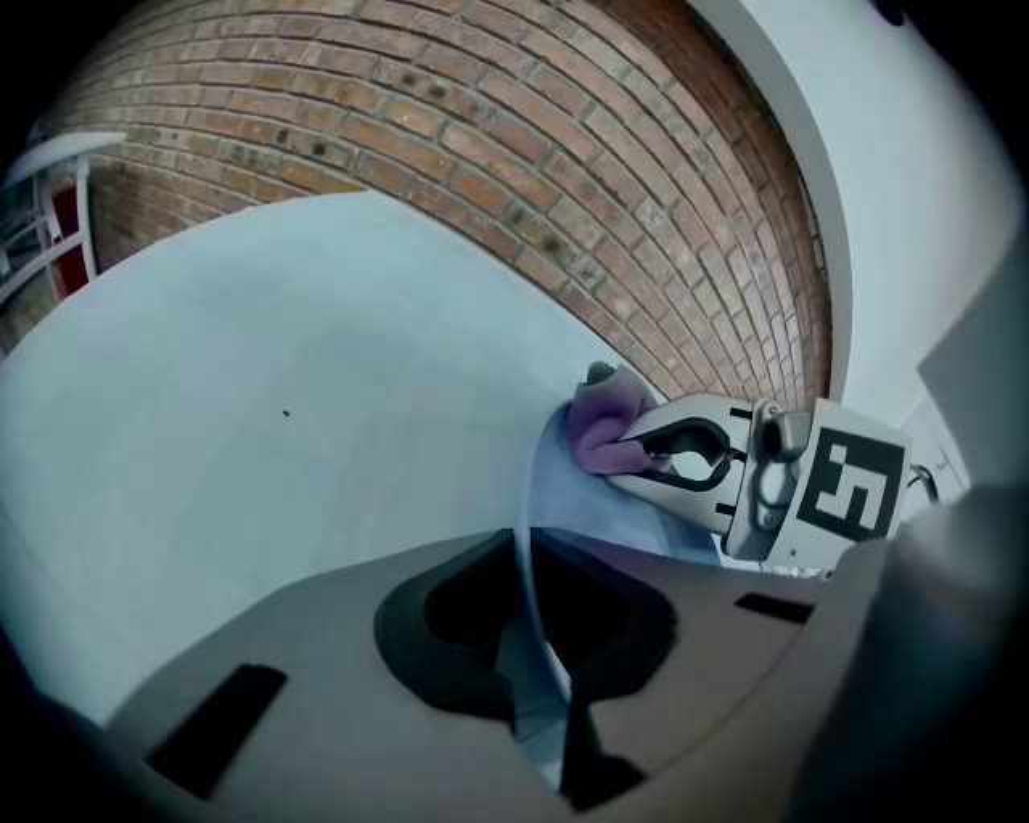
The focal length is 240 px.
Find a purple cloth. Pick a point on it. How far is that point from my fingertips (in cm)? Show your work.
Where the fingertips would meet: pixel (532, 521), depth ≈ 11.0 cm
Purple cloth: pixel (602, 412), depth ≈ 16.9 cm
Forward = object depth − fingertip depth = 16.9 − 11.0 = 5.9 cm
Right of the fingertips ≈ 5.4 cm
Down from the fingertips ≈ -5.1 cm
Straight-line distance = √(forward² + right² + down²) = √(5.9² + 5.4² + (-5.1)²) = 9.5 cm
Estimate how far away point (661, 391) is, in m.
0.687
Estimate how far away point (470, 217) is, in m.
0.373
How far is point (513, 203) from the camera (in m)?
0.358
